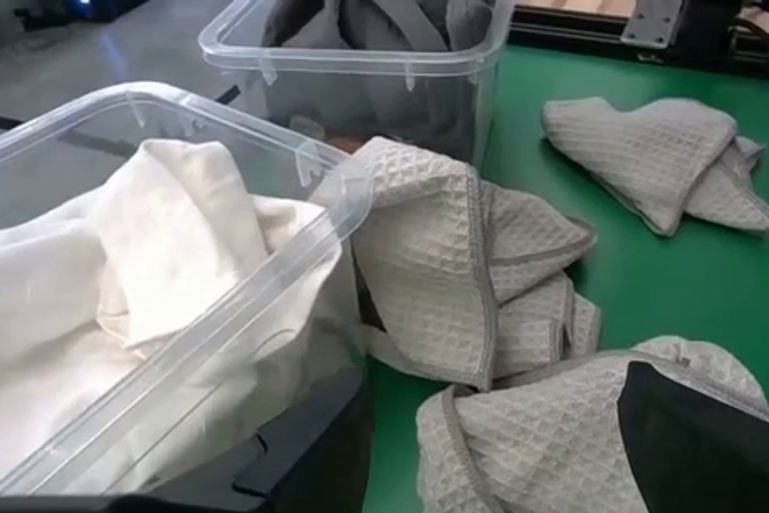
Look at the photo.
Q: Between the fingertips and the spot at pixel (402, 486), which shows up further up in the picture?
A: the fingertips
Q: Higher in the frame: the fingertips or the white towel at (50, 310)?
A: the white towel at (50, 310)
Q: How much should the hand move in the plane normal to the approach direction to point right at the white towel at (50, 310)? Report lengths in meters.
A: left by 0.194m and down by 0.033m
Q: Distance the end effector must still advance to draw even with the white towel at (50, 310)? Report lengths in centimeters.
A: 13.0cm
